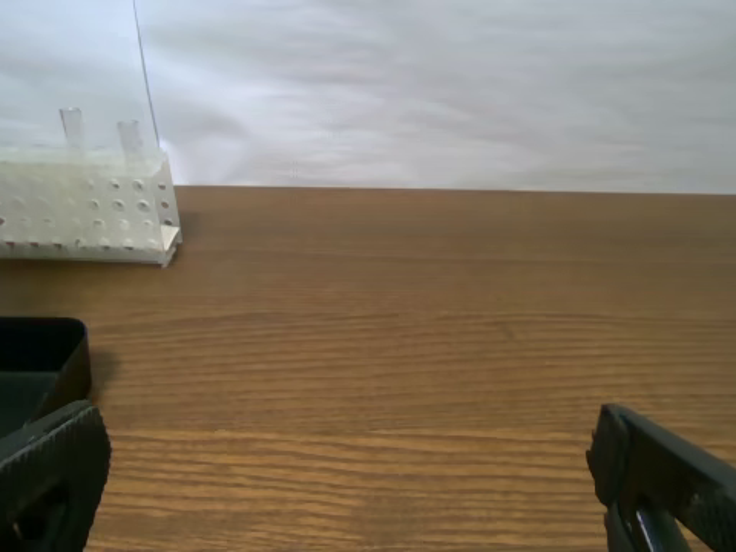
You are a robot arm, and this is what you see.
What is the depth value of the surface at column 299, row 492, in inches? approximately 10.8 in
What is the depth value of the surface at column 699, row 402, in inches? approximately 13.7 in
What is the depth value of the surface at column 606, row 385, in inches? approximately 14.1 in
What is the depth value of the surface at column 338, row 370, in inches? approximately 14.1 in
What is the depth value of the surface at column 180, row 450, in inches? approximately 11.5 in
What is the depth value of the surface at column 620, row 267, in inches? approximately 19.5 in
